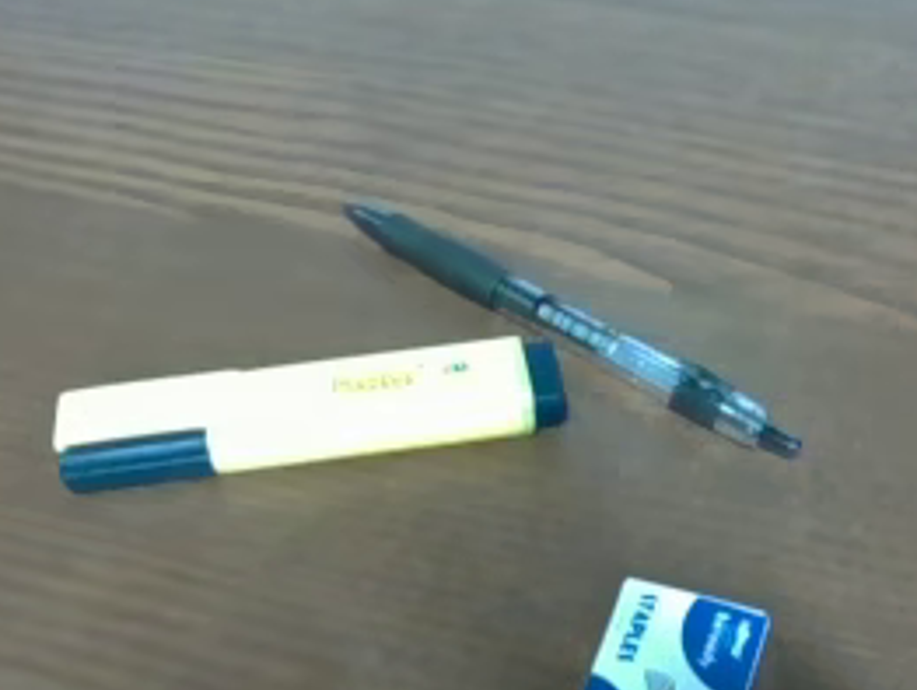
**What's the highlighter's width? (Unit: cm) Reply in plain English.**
Around 2.3 centimetres, I'd say.

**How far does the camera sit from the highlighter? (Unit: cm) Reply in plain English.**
25.9 centimetres.

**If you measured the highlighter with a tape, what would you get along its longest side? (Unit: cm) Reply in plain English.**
11.6 centimetres.

